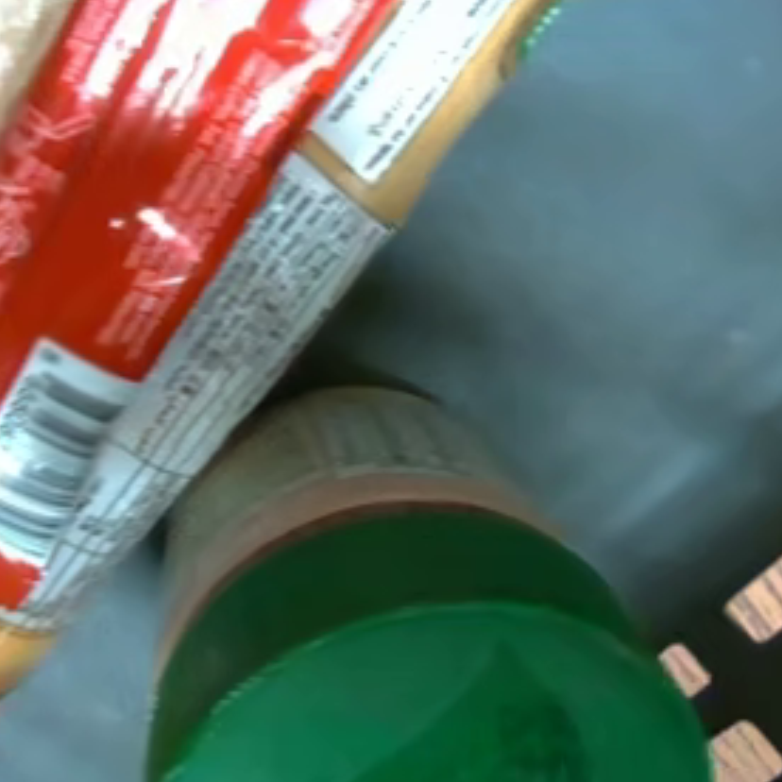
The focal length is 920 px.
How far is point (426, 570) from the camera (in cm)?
10.0
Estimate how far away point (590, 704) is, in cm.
10.0
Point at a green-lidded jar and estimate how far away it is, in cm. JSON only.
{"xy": [432, 772], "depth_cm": 9.9}
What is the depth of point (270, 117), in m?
0.12
